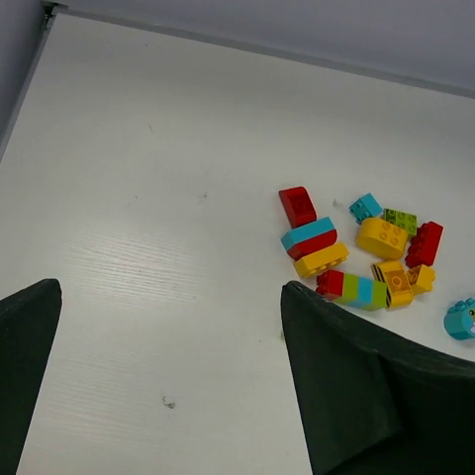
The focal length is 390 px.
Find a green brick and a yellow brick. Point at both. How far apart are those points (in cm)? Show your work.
Green brick: at (402, 220), depth ≈ 53.2 cm
Yellow brick: at (328, 257), depth ≈ 48.9 cm
Offset across the image ≈ 13.0 cm
Depth offset = 53.2 − 48.9 = 4.3 cm
Total distance = √(offset across the image² + depth offset²) = √(13.0² + 4.3²) = 13.7 cm
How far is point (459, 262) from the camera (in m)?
0.54
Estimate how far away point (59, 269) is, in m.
0.48
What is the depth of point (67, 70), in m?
0.59
